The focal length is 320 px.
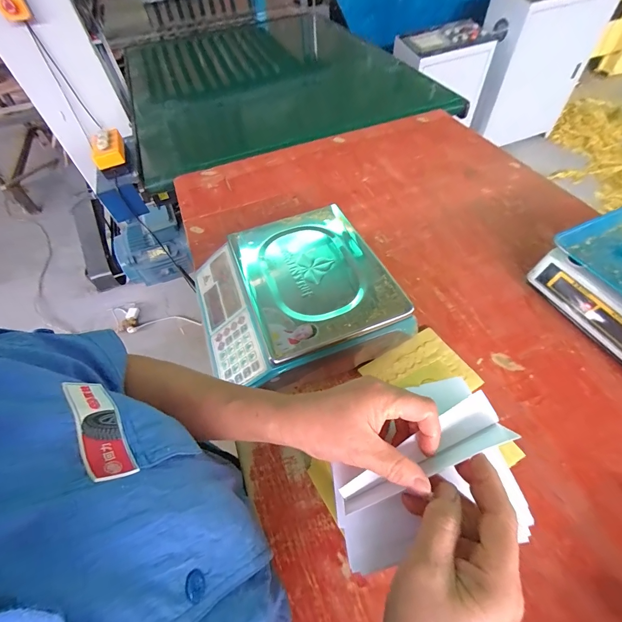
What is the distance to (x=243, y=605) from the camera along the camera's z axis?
218 mm

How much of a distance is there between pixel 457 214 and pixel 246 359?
23.81 inches

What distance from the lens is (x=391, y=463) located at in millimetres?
244

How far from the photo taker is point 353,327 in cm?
46.7

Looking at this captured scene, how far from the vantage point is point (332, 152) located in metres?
0.959

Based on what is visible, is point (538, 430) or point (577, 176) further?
point (577, 176)

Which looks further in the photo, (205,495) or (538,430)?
(538,430)

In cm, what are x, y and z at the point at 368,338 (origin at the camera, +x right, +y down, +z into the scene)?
(8.5, 4.0, 47.8)

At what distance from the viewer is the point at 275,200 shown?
836 mm

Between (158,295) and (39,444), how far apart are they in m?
1.622

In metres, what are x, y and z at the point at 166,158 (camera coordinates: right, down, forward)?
(-0.431, -0.458, 0.962)

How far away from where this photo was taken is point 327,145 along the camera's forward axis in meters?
0.986

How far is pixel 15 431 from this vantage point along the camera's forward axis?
0.590 feet

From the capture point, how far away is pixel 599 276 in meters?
0.508

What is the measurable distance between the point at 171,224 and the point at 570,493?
1.482 meters

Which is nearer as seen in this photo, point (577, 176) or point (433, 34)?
point (433, 34)

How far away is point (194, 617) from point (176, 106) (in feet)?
4.783

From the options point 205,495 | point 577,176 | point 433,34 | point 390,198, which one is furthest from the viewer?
point 577,176

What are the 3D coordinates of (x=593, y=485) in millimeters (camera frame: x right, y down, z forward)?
(372, 230, 423)

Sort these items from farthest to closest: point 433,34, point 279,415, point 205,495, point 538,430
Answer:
point 433,34, point 538,430, point 279,415, point 205,495

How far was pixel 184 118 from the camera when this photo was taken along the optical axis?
4.150 feet

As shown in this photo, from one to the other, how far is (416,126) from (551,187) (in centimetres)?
45.2

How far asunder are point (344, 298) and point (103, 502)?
379mm
